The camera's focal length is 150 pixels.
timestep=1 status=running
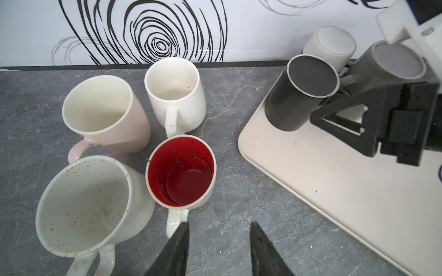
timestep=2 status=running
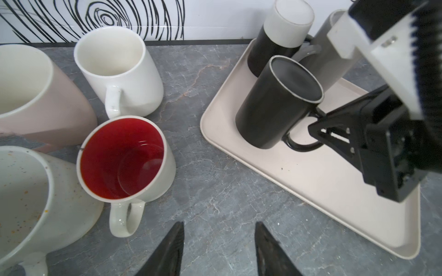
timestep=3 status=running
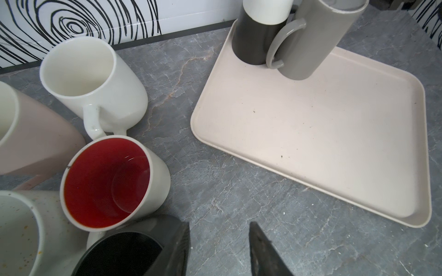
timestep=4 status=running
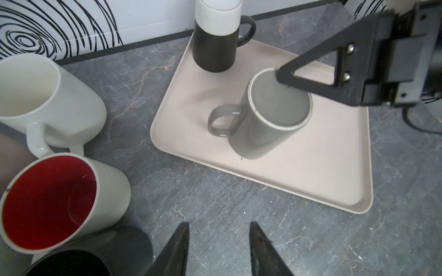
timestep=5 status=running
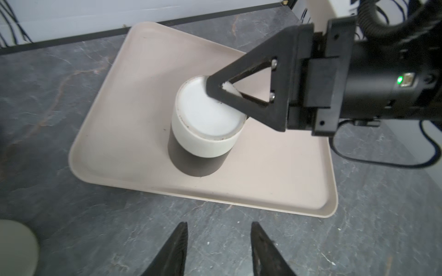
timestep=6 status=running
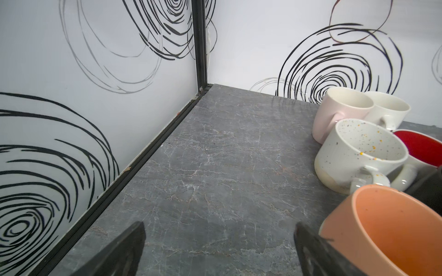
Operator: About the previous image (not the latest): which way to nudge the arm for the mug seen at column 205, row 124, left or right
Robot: Left
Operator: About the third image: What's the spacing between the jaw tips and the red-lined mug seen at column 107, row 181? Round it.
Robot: 18 centimeters
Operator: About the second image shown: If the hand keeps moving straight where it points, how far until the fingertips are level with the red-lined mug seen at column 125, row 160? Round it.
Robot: 13 centimeters
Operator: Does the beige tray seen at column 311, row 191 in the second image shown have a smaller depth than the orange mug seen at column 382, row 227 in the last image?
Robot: No
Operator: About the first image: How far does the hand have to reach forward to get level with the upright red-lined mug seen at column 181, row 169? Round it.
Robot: 15 centimeters
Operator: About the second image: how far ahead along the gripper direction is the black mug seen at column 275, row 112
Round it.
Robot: 12 centimeters
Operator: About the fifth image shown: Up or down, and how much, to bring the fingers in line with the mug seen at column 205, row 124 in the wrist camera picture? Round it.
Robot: 4 centimeters up
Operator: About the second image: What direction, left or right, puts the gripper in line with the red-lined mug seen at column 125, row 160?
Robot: Left
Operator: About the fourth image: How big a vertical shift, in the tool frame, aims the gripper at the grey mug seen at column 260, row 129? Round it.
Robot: 2 centimeters up
